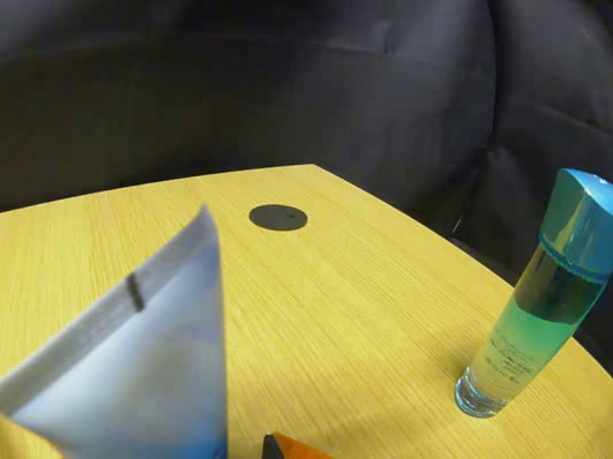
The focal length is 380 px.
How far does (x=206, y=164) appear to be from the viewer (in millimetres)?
393

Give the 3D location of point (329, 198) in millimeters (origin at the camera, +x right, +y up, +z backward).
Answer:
(24, 35, -372)

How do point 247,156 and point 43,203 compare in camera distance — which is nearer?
point 43,203

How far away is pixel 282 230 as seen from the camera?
296mm

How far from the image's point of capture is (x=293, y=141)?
43.9 centimetres

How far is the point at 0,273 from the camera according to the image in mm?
196

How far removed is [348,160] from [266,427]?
412 mm

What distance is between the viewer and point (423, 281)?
0.258 m

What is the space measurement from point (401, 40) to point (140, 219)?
0.437 m

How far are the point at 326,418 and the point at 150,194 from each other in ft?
0.956

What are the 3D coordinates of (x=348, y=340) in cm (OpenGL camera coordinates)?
(2.5, -6.7, -19.1)

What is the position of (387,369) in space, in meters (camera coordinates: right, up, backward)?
(0.046, -0.079, -0.177)

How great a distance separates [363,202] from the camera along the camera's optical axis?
377 mm

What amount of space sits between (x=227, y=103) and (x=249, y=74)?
46mm

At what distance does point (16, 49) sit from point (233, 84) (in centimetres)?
22.7

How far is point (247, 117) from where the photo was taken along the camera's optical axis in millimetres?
393

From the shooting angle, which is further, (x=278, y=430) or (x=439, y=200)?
(x=439, y=200)

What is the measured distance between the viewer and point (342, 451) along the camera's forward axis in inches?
5.09

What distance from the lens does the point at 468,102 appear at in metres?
0.562

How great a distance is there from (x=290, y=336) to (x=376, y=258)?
115 millimetres

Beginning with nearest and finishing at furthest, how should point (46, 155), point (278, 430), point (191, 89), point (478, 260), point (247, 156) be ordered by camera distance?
1. point (278, 430)
2. point (46, 155)
3. point (191, 89)
4. point (247, 156)
5. point (478, 260)

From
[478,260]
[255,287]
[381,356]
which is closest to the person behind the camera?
[381,356]
